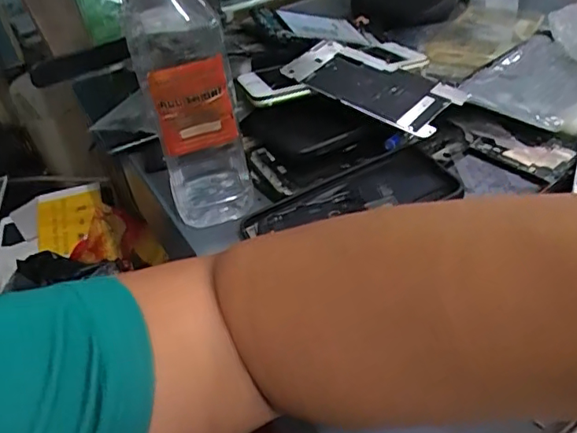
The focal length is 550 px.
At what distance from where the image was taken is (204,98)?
0.340 metres

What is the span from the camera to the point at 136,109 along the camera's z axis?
1.609 feet

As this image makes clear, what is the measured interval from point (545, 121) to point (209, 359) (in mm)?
314

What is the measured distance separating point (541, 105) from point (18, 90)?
60.43 inches

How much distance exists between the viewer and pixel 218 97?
1.128 ft

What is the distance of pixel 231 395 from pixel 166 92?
201 mm

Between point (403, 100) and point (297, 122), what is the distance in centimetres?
8.4

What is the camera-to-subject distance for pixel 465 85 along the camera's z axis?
43.5 centimetres

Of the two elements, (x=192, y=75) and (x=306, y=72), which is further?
(x=306, y=72)

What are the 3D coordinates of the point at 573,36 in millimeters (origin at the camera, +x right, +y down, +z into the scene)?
(236, -149, 457)

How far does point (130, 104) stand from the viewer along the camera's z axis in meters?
0.500

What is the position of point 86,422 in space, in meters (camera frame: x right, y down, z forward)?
(-0.070, 0.072, 0.193)

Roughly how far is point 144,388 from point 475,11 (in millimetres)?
548

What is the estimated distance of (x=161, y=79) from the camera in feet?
1.115

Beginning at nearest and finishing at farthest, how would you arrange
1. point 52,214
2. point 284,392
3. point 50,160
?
point 284,392 < point 52,214 < point 50,160

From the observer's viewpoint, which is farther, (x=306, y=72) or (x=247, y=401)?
(x=306, y=72)

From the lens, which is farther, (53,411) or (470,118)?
(470,118)

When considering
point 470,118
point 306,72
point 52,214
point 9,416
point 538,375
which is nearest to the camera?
point 538,375

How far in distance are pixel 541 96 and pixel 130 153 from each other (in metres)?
0.351

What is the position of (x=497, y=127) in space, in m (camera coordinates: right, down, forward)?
(0.152, -0.065, 0.402)

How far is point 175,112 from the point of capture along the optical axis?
346 mm

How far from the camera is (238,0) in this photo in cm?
70.6

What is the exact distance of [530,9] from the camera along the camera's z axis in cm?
66.9
